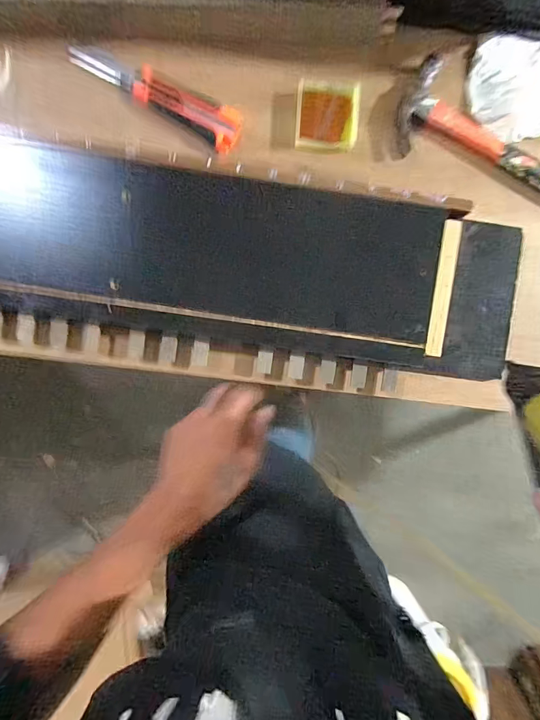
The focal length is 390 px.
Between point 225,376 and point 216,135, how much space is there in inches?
10.76

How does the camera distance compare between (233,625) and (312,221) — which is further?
(312,221)

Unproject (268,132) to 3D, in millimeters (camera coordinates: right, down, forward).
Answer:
(-2, -266, 460)

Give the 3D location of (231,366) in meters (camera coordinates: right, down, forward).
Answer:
(-0.046, 0.007, 0.467)

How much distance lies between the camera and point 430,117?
1.435ft

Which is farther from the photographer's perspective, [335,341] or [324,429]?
[324,429]

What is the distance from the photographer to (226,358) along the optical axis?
46.4 cm

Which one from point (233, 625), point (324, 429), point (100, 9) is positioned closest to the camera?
point (233, 625)

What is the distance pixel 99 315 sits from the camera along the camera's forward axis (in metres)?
0.44

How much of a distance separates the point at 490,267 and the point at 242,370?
1.008 ft

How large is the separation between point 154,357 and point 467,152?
0.43m

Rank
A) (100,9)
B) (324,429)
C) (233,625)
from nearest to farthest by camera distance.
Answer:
(233,625)
(100,9)
(324,429)

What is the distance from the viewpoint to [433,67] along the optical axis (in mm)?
438

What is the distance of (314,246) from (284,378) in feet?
0.51

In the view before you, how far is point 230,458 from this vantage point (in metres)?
0.35

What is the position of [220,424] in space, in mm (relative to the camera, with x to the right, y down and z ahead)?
(-43, 57, 348)

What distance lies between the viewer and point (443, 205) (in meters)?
0.43

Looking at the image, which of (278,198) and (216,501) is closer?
(216,501)

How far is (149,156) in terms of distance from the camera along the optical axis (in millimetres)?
427

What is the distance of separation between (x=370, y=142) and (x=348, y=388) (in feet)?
0.95

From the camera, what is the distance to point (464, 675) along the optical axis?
3.729 ft

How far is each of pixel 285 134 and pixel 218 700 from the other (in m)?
0.51

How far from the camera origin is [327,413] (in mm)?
1409
